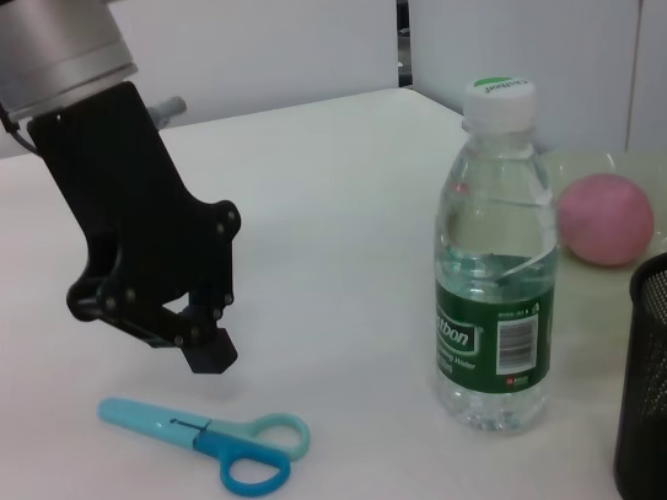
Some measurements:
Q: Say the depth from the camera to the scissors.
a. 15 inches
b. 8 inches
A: a. 15 inches
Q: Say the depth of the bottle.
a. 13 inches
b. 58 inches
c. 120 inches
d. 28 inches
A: a. 13 inches
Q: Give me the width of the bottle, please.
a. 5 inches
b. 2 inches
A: b. 2 inches
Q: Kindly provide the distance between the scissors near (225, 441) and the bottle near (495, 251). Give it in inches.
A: 7 inches.
